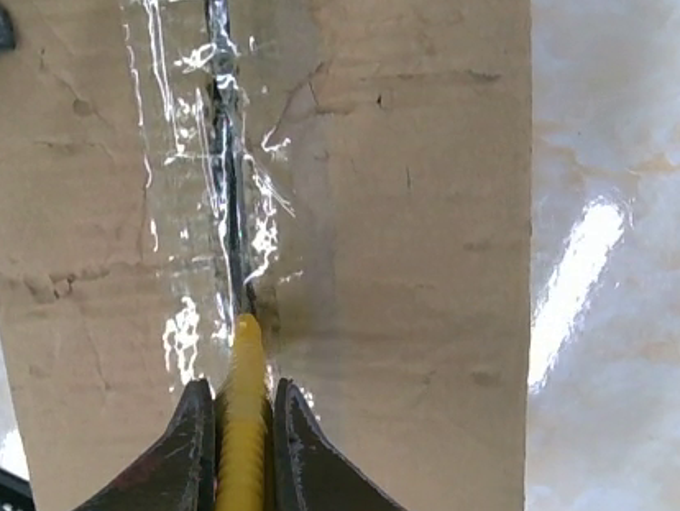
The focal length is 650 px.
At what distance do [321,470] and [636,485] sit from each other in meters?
0.256

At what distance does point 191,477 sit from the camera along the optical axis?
3.44 inches

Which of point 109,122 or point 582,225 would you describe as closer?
point 109,122

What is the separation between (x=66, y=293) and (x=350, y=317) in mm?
90

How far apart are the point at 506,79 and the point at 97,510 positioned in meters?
0.142

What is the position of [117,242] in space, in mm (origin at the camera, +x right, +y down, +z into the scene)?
(-68, -4, 193)

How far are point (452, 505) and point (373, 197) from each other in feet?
0.320

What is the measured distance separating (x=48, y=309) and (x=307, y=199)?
9.2 cm

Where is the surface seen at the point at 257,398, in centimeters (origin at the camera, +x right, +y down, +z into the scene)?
(-1.7, 3.0, 13.1)

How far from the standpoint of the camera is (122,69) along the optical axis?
0.184 meters

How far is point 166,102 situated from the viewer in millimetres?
184

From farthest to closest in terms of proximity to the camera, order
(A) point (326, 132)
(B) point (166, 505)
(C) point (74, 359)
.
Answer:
(C) point (74, 359) → (A) point (326, 132) → (B) point (166, 505)

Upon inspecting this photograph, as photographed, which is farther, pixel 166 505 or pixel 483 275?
pixel 483 275

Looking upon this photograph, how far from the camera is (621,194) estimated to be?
274 millimetres

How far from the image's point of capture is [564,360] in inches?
11.37

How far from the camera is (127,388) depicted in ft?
0.659

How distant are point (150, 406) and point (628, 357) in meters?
0.203

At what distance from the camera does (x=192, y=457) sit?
0.312 feet

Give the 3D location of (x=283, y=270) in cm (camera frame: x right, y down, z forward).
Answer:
(-1.7, 0.4, 18.8)

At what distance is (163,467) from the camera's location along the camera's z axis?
9.0 cm

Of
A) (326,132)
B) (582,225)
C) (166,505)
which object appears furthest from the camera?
(582,225)

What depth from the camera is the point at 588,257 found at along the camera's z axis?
0.280 metres
